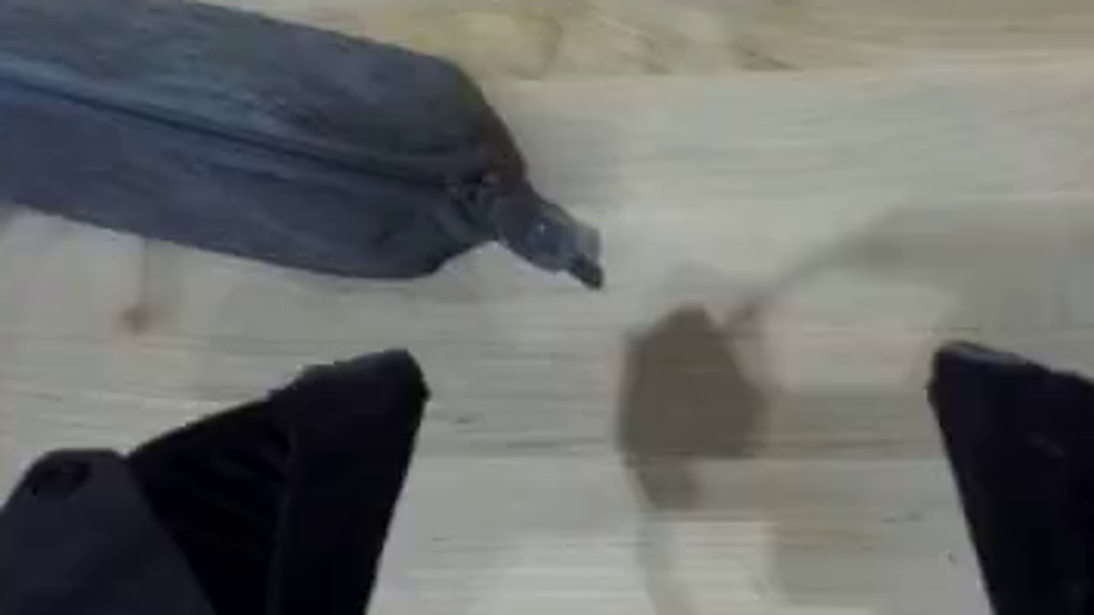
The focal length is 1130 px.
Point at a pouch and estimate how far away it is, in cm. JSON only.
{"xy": [193, 125], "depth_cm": 32.6}
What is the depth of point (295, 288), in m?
0.418
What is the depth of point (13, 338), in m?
0.431
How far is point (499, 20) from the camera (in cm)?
41.2
